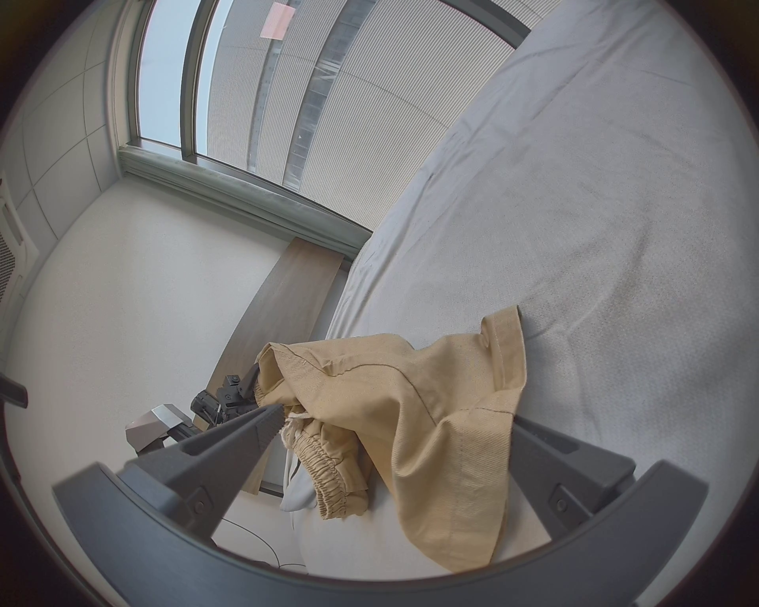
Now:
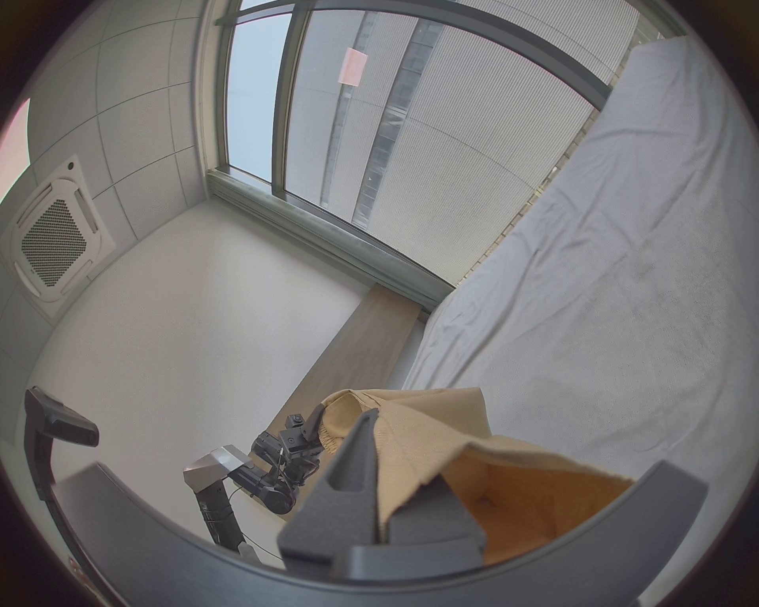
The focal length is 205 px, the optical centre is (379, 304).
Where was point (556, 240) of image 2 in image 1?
[448, 161]
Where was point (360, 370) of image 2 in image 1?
[284, 325]
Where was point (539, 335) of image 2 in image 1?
[421, 246]
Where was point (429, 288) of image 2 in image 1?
[350, 236]
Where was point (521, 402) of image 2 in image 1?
[401, 313]
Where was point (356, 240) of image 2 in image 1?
[269, 194]
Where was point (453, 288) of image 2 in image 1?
[371, 233]
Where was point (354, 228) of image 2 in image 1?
[268, 183]
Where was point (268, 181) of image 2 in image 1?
[178, 147]
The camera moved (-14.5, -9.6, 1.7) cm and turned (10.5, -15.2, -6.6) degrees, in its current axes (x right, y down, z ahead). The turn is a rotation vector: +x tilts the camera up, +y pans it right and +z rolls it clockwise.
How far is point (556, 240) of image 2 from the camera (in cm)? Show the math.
In image 1: (448, 161)
Lens distortion: too large to triangulate
Depth ≈ 45.1 cm
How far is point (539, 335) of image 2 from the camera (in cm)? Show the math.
In image 1: (421, 246)
Lens distortion: too large to triangulate
Depth ≈ 37.3 cm
